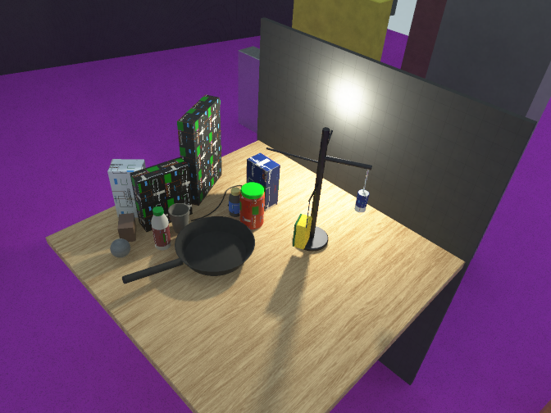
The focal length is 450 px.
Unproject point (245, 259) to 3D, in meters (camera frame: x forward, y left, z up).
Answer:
(1.328, 0.089, -0.157)

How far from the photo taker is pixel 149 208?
1.387 meters

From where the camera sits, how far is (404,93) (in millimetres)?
1309

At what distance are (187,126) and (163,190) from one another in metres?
0.209

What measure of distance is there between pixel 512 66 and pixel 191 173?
125.7 centimetres

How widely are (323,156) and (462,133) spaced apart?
393 mm

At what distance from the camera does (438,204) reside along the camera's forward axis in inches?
54.66

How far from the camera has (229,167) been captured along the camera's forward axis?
1.737m

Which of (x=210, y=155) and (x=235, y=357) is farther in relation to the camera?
(x=210, y=155)

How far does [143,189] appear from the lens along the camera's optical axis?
133.2 cm

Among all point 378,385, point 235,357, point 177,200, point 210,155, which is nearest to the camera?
point 235,357

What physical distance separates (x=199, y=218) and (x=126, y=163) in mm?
288

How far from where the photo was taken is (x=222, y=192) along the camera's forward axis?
5.287 ft

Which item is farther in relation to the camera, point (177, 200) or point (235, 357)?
point (177, 200)

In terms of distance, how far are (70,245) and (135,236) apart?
192 millimetres

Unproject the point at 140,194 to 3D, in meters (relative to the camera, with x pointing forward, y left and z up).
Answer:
(1.337, 0.401, 0.035)

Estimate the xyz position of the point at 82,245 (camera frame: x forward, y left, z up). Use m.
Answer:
(1.374, 0.589, -0.119)

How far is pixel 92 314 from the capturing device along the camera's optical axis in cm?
208.0

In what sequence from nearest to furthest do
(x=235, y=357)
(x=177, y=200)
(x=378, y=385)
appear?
(x=235, y=357)
(x=177, y=200)
(x=378, y=385)

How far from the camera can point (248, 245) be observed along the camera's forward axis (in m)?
1.384

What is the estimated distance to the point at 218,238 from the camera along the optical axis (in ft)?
4.664

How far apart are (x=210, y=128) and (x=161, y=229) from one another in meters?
0.382
